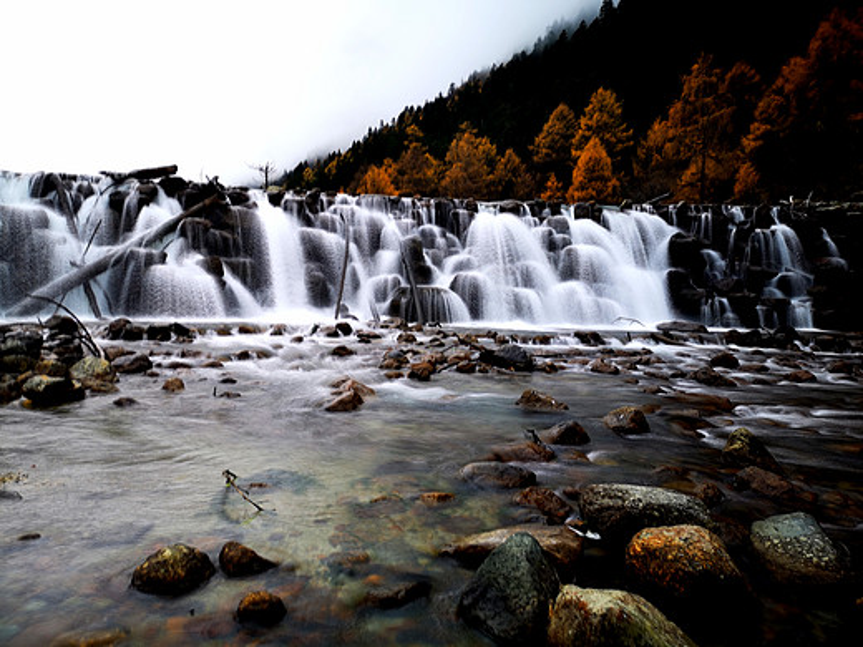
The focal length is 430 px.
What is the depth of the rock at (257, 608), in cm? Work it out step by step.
Edge pixels: (235, 610), (287, 610)
Physical span ≈ 17.2 cm
Span in the image = 287 − 235 = 52 px
Depth = focal length × physical span / span in the image = 430 × 17.2 / 52 = 142.2 cm
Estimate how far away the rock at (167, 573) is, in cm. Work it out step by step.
Edge pixels: (140, 592), (204, 552)
Physical span ≈ 27.9 cm
Span in the image = √((204 − 140)² + (592 − 552)²) = 75 px
Depth = focal length × physical span / span in the image = 430 × 27.9 / 75 = 160.0 cm
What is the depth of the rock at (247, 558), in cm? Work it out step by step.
Edge pixels: (225, 543), (273, 569)
Physical span ≈ 21.2 cm
Span in the image = √((273 − 225)² + (569 − 543)²) = 55 px
Depth = focal length × physical span / span in the image = 430 × 21.2 / 55 = 165.7 cm
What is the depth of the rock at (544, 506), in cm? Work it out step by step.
Edge pixels: (522, 489), (569, 517)
Physical span ≈ 29.3 cm
Span in the image = √((569 − 522)² + (517 − 489)²) = 55 px
Depth = focal length × physical span / span in the image = 430 × 29.3 / 55 = 229.1 cm
